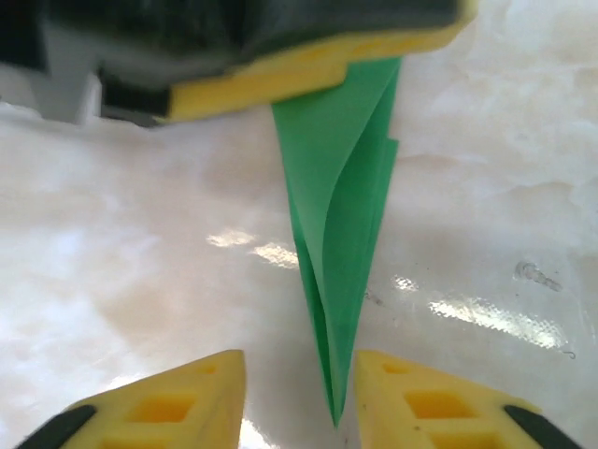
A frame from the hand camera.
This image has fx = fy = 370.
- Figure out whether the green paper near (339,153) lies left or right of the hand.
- The green paper near (339,153)? right.
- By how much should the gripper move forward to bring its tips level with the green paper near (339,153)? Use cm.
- 5.2 cm.
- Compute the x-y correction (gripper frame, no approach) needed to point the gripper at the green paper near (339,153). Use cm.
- The gripper should go 1.3 cm to the right and 4.1 cm up.
